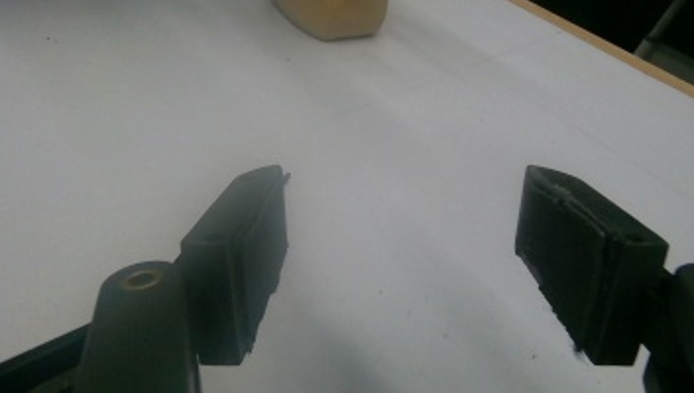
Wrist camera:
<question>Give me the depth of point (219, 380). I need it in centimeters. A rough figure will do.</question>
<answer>about 12 centimeters</answer>
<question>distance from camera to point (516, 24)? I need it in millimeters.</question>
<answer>about 364 millimeters</answer>
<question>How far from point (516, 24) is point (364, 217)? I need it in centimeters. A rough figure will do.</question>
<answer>about 28 centimeters</answer>
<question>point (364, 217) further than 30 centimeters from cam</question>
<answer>no</answer>
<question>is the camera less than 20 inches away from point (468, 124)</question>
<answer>yes</answer>
